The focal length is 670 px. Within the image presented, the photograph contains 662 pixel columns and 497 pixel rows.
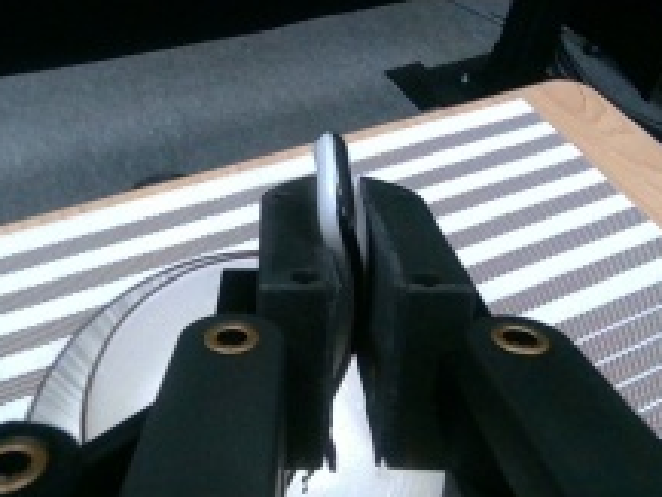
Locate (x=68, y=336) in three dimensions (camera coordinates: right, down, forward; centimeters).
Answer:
(-11.8, 4.0, 29.0)

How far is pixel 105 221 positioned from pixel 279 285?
0.924ft

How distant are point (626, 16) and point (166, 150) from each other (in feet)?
3.192

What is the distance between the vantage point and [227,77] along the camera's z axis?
1.455 meters

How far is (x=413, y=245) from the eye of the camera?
0.087m

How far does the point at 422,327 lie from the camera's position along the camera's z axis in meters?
0.079

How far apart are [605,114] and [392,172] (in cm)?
16.4

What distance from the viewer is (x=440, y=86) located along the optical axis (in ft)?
5.027

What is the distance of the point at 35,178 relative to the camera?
3.895 ft

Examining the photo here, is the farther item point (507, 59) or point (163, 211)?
point (507, 59)

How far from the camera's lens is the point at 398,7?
1726mm

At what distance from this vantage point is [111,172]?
122.2 centimetres

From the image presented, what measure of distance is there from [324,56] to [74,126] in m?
0.607

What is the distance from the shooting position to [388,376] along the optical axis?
0.082 metres

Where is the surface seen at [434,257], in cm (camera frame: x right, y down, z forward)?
(1.3, 0.1, 8.4)

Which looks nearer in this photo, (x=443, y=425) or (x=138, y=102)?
(x=443, y=425)

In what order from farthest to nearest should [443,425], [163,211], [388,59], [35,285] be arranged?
[388,59], [163,211], [35,285], [443,425]

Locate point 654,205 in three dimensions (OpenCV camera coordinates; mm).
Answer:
(184, -25, 396)

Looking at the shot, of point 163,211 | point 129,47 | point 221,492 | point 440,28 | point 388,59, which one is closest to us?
point 221,492

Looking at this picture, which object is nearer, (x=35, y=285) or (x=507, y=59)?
(x=35, y=285)

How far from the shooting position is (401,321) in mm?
78

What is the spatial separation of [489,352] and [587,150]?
1.255ft

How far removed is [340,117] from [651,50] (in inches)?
24.79
